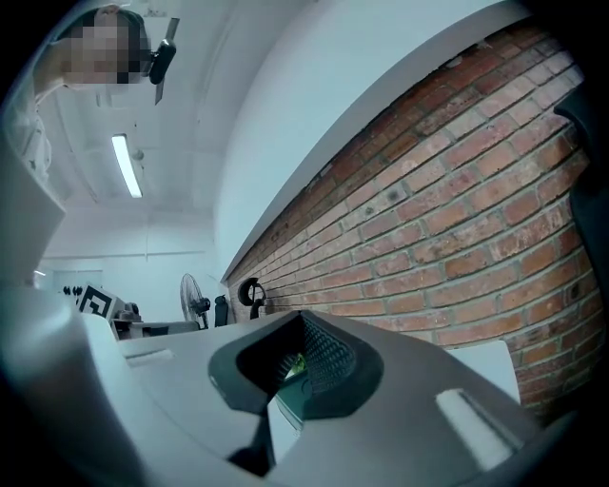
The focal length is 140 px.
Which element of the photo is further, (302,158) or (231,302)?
(231,302)

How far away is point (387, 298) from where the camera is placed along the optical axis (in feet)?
1.23

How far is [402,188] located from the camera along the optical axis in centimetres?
33.6

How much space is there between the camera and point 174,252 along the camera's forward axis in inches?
87.03

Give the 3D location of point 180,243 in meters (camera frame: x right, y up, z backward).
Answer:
(-2.474, -0.056, -2.328)

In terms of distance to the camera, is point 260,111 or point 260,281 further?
point 260,281

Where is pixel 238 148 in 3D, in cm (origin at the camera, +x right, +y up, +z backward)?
(-63.2, 87.4, -115.4)

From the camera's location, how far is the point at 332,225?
21.18 inches

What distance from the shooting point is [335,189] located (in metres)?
0.52

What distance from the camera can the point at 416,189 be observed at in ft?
1.01

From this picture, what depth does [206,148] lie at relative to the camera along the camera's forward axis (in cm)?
162.3

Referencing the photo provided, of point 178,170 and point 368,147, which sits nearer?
point 368,147

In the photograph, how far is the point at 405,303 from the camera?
0.33 meters

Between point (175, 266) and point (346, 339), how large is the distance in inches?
127.82

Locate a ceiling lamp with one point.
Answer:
(127, 165)

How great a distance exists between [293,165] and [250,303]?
0.76 metres

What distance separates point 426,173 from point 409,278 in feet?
0.91

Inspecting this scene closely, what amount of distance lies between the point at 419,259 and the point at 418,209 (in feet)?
0.42
